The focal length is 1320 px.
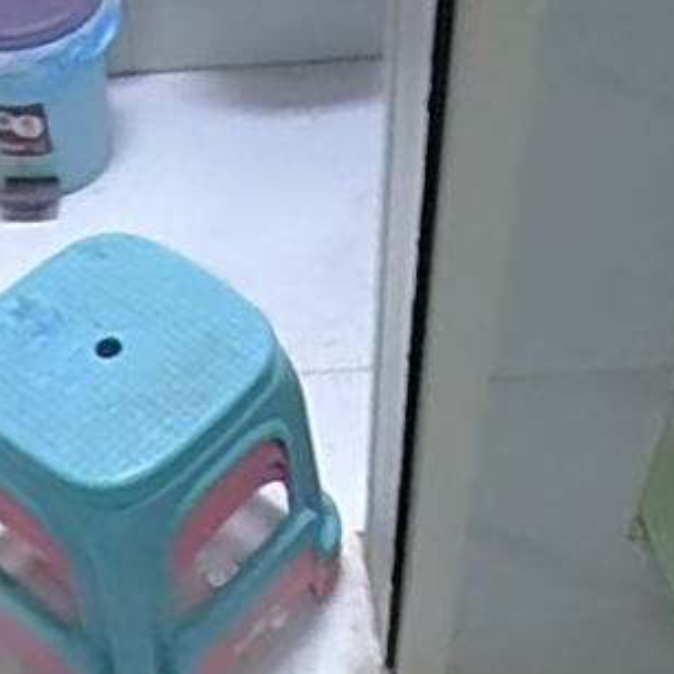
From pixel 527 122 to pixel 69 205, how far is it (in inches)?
42.58

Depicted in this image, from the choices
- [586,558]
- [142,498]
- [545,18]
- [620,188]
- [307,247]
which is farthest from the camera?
[307,247]

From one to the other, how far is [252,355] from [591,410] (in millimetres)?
301

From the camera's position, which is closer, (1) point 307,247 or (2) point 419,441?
(2) point 419,441

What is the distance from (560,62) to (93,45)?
3.173ft

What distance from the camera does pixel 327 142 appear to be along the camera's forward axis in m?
1.810

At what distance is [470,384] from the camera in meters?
1.063

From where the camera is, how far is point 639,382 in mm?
1063

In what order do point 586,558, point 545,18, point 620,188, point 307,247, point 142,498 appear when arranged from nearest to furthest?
point 545,18, point 620,188, point 142,498, point 586,558, point 307,247

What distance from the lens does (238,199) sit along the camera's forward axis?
1.808 m

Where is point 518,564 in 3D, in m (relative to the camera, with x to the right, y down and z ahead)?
(0.168, 0.211, 1.251)

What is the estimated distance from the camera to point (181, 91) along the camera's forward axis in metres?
2.004

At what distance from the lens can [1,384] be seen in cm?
114.9

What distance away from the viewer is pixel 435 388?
1070mm

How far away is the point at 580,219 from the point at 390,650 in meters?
0.629

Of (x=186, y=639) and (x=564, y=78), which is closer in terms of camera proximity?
(x=564, y=78)

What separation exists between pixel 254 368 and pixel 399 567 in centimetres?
26.1

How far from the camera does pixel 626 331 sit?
40.04 inches

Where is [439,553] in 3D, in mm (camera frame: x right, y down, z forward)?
(94, 200, 1244)

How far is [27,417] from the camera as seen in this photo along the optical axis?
1139 millimetres

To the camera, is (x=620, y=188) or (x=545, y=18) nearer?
(x=545, y=18)

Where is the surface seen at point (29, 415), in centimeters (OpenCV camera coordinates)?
(-26.7, 6.8, 113.9)

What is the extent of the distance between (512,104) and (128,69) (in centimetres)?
121.3
